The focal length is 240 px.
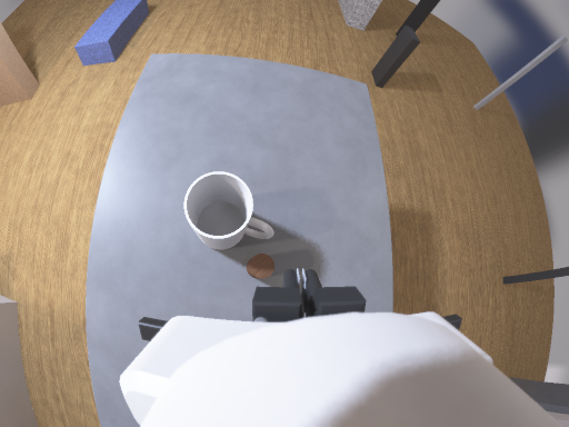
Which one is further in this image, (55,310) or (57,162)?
(57,162)

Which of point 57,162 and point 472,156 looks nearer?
point 57,162

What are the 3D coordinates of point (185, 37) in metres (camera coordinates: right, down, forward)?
(-0.732, -1.297, 1.340)

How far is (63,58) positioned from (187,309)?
90.42 inches

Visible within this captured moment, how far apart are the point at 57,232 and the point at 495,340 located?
10.521 ft

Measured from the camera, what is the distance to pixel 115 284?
0.303 metres

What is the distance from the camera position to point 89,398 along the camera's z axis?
673mm

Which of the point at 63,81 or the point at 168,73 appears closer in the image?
the point at 168,73

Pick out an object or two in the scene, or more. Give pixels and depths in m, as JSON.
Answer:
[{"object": "cylinder", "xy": [260, 266], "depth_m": 0.312}, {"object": "mug", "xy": [222, 210], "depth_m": 0.371}]

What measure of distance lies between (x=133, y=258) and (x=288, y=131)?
1.155 ft

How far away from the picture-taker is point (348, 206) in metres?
0.430

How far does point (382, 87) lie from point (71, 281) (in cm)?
237.8

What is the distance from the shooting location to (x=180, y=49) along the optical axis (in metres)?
1.300

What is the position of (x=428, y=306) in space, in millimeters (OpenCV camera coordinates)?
(888, 572, 1231)

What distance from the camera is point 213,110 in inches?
16.45

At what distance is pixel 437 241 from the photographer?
4.473ft

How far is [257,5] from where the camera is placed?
162.3 cm

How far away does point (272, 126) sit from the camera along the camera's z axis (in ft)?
1.433
